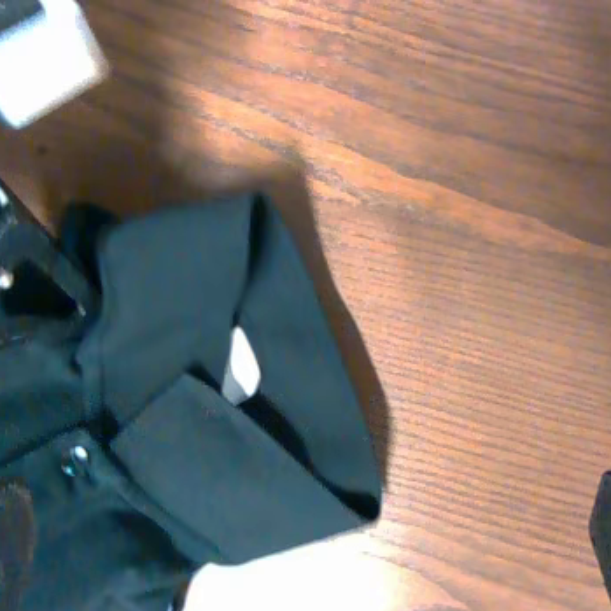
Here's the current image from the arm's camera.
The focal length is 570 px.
How far would the fingers have to move in a straight line to touch the fabric @ (182, 480)?

Roughly 19.0 centimetres

